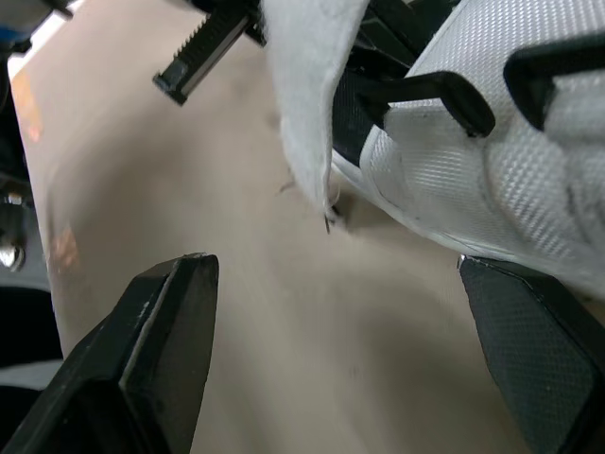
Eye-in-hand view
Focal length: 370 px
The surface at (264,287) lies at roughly 0.152 m from the camera.
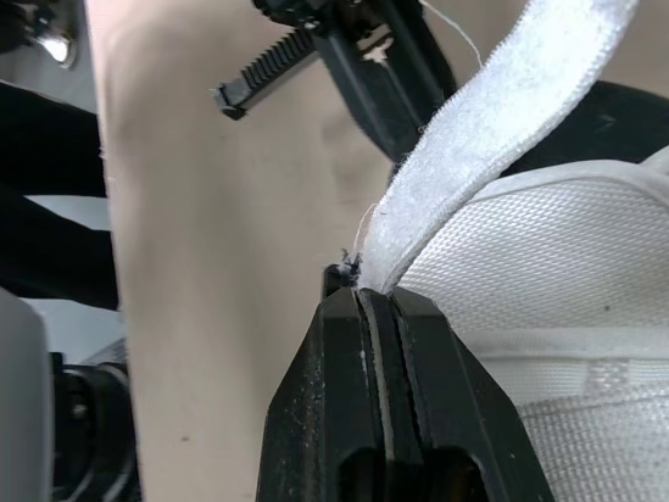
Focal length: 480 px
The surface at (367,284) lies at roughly 0.088 m from the camera.
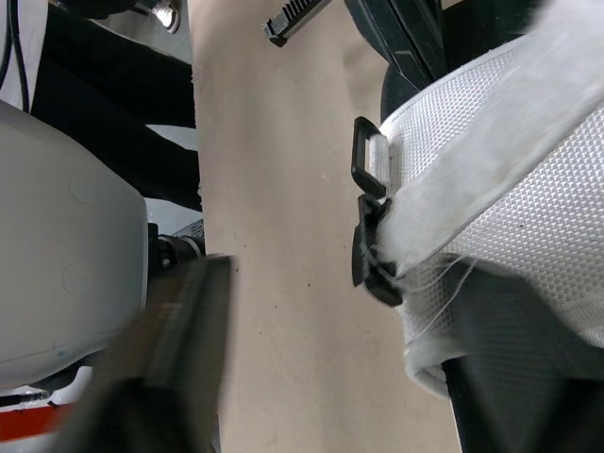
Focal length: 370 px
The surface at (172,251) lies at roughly 0.318 m from the camera.
